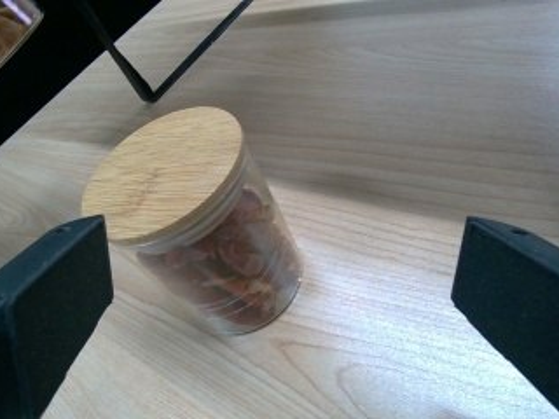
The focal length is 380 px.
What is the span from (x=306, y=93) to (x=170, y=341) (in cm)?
16.1

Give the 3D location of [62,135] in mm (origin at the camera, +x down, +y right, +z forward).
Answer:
(-67, -195, 325)

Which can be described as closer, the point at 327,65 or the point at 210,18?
the point at 327,65

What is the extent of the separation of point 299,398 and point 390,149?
0.379 ft

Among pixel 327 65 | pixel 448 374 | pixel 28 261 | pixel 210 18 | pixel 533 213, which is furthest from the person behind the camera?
pixel 210 18

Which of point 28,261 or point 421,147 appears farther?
point 421,147

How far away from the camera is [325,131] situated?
205 millimetres

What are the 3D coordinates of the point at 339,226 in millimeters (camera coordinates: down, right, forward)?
(7, 25, 163)

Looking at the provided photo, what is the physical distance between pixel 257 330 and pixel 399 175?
0.089 meters

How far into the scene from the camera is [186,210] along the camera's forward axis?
0.096 meters

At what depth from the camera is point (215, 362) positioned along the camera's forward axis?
141mm

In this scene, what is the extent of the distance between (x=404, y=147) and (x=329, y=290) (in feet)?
0.256

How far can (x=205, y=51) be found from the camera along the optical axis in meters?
0.330

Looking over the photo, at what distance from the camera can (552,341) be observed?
0.065m

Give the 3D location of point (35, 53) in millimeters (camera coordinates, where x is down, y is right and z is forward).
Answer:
(-206, -320, 470)

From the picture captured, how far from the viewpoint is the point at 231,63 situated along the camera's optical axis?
297 millimetres

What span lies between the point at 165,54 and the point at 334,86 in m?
0.210

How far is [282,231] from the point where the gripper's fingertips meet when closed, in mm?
23

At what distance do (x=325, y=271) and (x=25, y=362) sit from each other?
0.364ft

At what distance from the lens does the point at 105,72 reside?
394 mm

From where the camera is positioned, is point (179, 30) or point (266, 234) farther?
point (179, 30)

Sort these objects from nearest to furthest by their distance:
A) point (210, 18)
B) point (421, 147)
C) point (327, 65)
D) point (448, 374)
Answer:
1. point (448, 374)
2. point (421, 147)
3. point (327, 65)
4. point (210, 18)

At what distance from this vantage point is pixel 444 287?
0.133 metres

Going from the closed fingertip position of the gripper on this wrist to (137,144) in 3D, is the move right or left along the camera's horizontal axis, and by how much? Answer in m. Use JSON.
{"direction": "left", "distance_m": 0.047}

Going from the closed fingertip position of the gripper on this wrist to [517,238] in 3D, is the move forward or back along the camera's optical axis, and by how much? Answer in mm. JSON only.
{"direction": "back", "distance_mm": 39}

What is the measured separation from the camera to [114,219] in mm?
103

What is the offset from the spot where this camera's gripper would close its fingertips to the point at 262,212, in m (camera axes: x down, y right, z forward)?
(-0.006, -0.005, 0.009)
